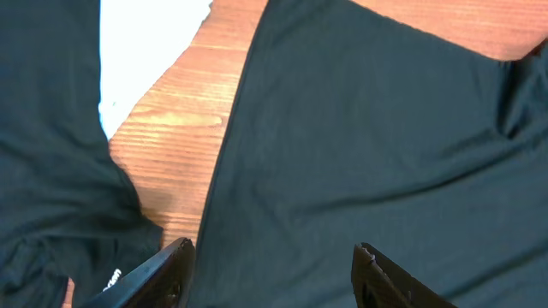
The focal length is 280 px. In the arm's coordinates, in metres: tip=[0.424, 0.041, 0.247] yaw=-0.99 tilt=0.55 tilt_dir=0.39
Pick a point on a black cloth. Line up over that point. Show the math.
Black cloth: at (385, 146)
Going straight down, the gripper lands at: (250, 198)
Offset right in the image ≈ 0.176 m
Offset up in the image ≈ 0.068 m
Image right, in the arm's axes = (cos(yaw), sin(yaw)) = (cos(-0.99), sin(-0.99)) = (0.549, -0.836)
Image up, in the arm's axes = (-sin(yaw), cos(yaw)) = (0.836, 0.549)
Move = offset right * image right + offset up * image up = 0.176 * (0.549, -0.836) + 0.068 * (0.836, 0.549) = (0.153, -0.110) m
Goal = tip + move = (0.424, 0.041) + (0.153, -0.110) = (0.577, -0.069) m
Length of the move = sqrt(0.153^2 + (-0.110)^2) = 0.188 m
Lined up to begin with (within 0.02 m)? 0.188 >= 0.02, so no
